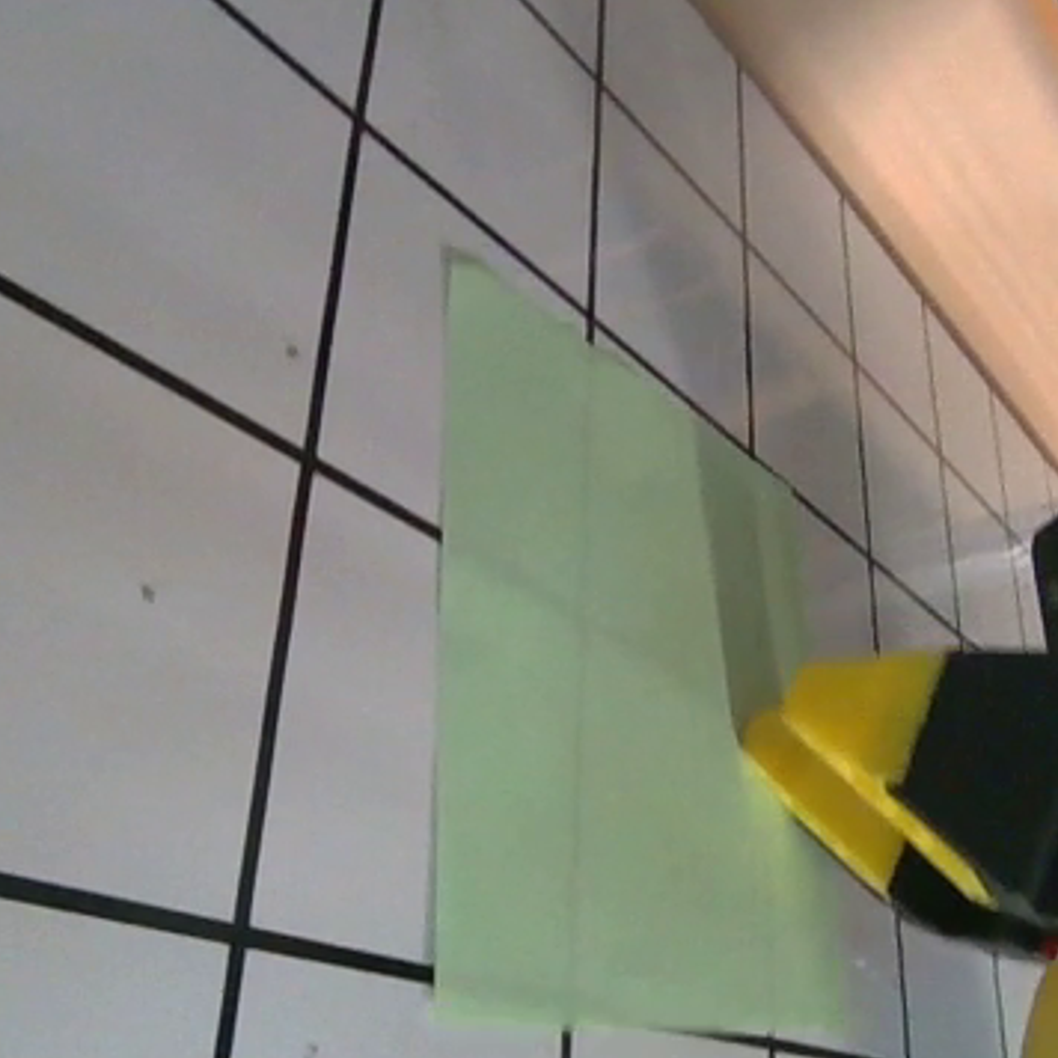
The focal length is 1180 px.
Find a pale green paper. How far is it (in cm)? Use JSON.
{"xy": [625, 878], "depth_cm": 30.9}
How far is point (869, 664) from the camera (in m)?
0.277
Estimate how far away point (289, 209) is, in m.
0.269
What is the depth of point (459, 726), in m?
0.272
